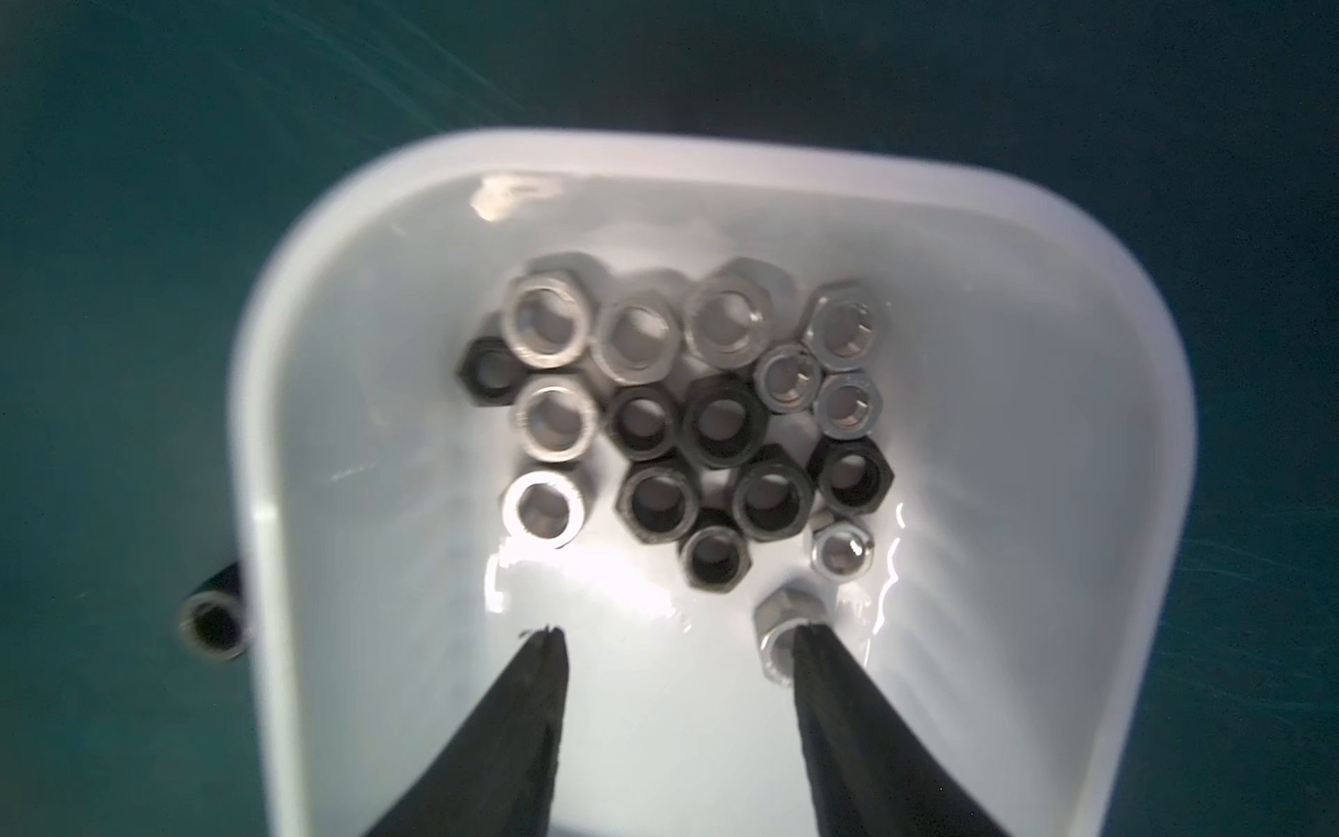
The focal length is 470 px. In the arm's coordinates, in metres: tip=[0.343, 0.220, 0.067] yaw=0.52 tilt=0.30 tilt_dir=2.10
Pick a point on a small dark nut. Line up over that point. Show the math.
Small dark nut: at (722, 431)
Spot straight below the gripper: (669, 559)
Error right in the picture ≈ 0.016 m
Error up in the picture ≈ 0.037 m
Picture right, in the arm's axes = (cos(yaw), sin(yaw)) = (cos(0.52), sin(0.52)) = (0.868, 0.497)
Picture up, in the arm's axes = (-sin(yaw), cos(yaw)) = (-0.497, 0.868)
Move = error right × picture right + error up × picture up = 0.016 × (0.868, 0.497) + 0.037 × (-0.497, 0.868) = (-0.005, 0.040) m
Target = tip + move = (0.343, 0.220) + (-0.005, 0.040) = (0.338, 0.260) m
Distance to move = √((-0.005)² + 0.040²) = 0.040 m
Lined up before moving (within 0.02 m)? 0.040 ≥ 0.02, so no
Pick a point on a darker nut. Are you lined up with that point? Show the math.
Darker nut: at (848, 466)
Spot straight below the gripper: (669, 559)
Error right in the picture ≈ 0.053 m
Error up in the picture ≈ 0.027 m
Picture right, in the arm's axes = (cos(yaw), sin(yaw)) = (cos(0.52), sin(0.52)) = (0.868, 0.497)
Picture up, in the arm's axes = (-sin(yaw), cos(yaw)) = (-0.497, 0.868)
Move = error right × picture right + error up × picture up = 0.053 × (0.868, 0.497) + 0.027 × (-0.497, 0.868) = (0.033, 0.050) m
Target = tip + move = (0.343, 0.220) + (0.033, 0.050) = (0.376, 0.270) m
Distance to move = √(0.033² + 0.050²) = 0.060 m
Lined up (within 0.02 m)? 0.060 ≥ 0.02, so no
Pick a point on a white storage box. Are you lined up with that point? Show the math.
White storage box: at (997, 623)
Spot straight below the gripper: (669, 559)
Error right in the picture ≈ 0.092 m
Error up in the picture ≈ -0.010 m
Picture right, in the arm's axes = (cos(yaw), sin(yaw)) = (cos(0.52), sin(0.52)) = (0.868, 0.497)
Picture up, in the arm's axes = (-sin(yaw), cos(yaw)) = (-0.497, 0.868)
Move = error right × picture right + error up × picture up = 0.092 × (0.868, 0.497) + (-0.010) × (-0.497, 0.868) = (0.085, 0.037) m
Target = tip + move = (0.343, 0.220) + (0.085, 0.037) = (0.428, 0.257) m
Distance to move = √(0.085² + 0.037²) = 0.093 m
Lined up (within 0.02 m)? 0.093 ≥ 0.02, so no
